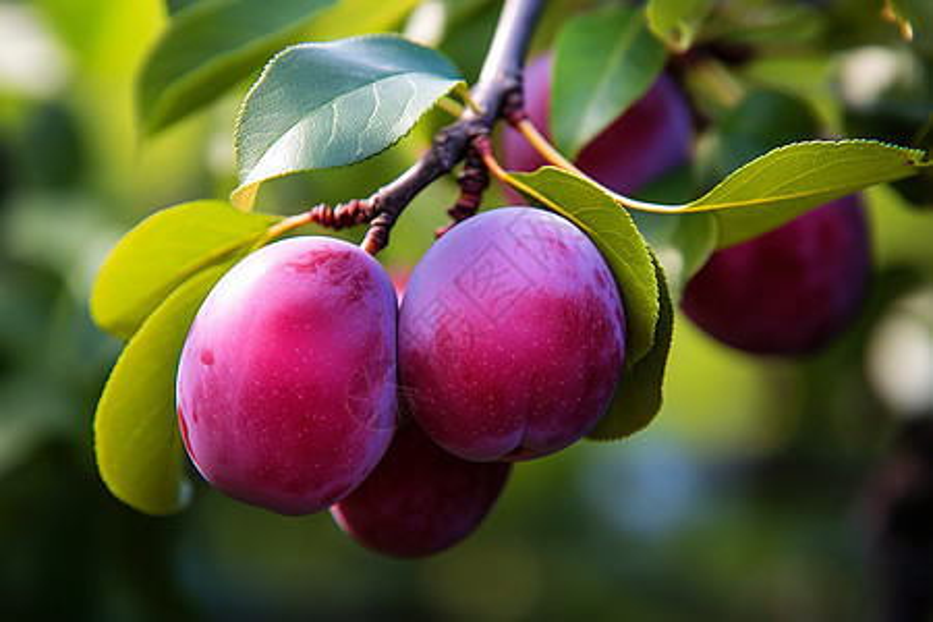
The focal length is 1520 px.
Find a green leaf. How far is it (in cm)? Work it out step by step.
Pixel: (150, 407)
Edge pixels: (129, 504), (185, 283)
Span in pixels = sqrt((185 - 129)^2 + (504 - 283)^2) = 228 px
Real span: about 4.4 cm
Distance = focal length * real span / span in pixels = 1520 * 4.4 / 228 = 29.3 cm
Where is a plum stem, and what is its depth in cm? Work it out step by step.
Pixel: (560, 164)
Edge pixels: (479, 146), (683, 210)
Span in pixels = sqrt((683 - 479)^2 + (210 - 146)^2) = 214 px
Real span: about 4.3 cm
Distance = focal length * real span / span in pixels = 1520 * 4.3 / 214 = 30.5 cm
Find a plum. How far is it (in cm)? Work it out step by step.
Pixel: (291, 376)
Edge pixels: (260, 504), (326, 237)
Span in pixels = sqrt((326 - 260)^2 + (504 - 237)^2) = 275 px
Real span: about 4.9 cm
Distance = focal length * real span / span in pixels = 1520 * 4.9 / 275 = 27.1 cm
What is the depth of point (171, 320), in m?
0.291
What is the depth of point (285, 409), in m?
0.264
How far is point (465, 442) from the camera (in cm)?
27.1
